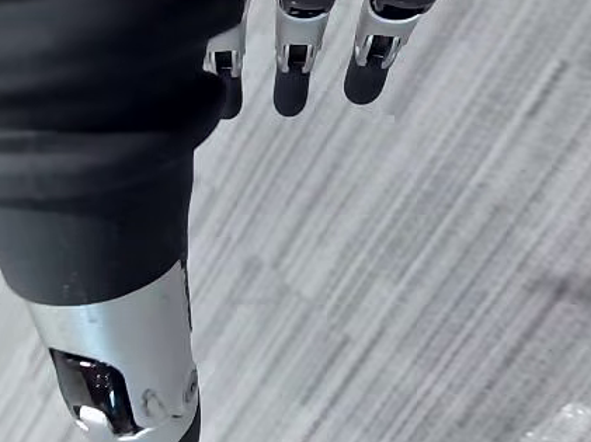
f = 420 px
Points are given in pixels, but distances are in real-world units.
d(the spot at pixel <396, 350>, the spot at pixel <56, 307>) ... 0.60 m
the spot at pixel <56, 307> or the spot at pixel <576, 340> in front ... the spot at pixel <56, 307>
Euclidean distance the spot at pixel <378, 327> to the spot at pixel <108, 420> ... 0.59 m
